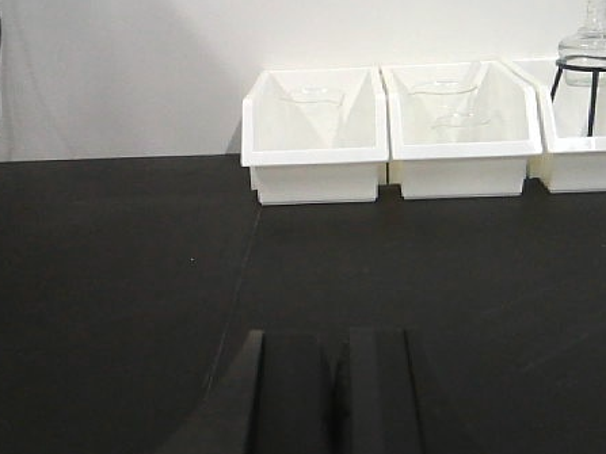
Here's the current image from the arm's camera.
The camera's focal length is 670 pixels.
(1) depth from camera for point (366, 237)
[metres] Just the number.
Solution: 0.636
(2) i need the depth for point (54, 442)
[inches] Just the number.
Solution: 15.7
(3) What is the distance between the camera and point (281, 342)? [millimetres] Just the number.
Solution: 110
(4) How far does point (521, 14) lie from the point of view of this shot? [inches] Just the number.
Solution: 32.9
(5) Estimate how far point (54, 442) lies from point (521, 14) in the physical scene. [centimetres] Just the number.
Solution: 72.2
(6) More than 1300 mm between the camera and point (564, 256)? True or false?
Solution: False.
